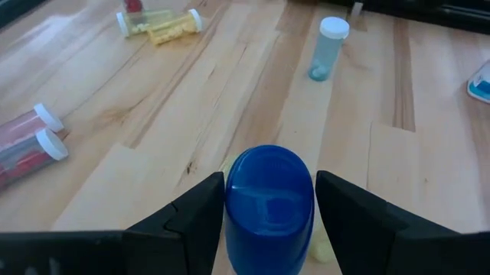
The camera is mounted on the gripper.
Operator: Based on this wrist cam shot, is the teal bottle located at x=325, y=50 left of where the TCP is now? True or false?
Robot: False
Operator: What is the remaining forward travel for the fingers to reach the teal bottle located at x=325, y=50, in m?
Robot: About 0.165 m
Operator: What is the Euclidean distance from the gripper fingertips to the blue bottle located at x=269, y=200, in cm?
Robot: About 1.2 cm
